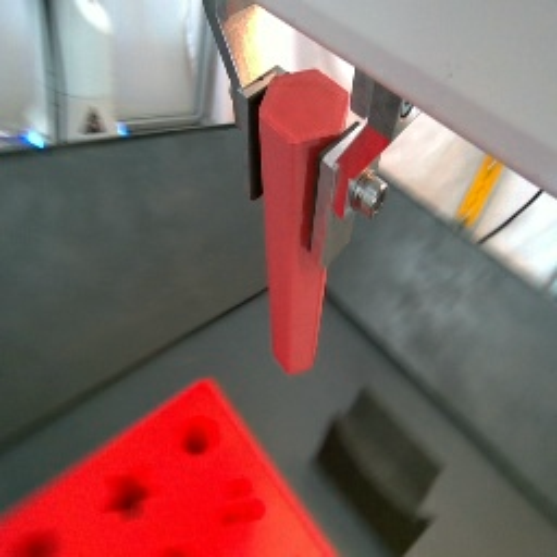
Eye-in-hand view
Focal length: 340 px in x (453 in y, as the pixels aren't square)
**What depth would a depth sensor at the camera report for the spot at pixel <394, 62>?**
Around 7.1 cm

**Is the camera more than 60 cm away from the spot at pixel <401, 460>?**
No

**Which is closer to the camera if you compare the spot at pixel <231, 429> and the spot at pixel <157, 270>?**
The spot at pixel <231, 429>

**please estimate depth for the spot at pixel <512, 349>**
Around 51.5 cm

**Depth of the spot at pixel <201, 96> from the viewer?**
Around 104.1 cm

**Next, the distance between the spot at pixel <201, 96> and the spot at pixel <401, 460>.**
Around 93.4 cm

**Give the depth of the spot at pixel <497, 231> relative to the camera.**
Around 62.9 cm

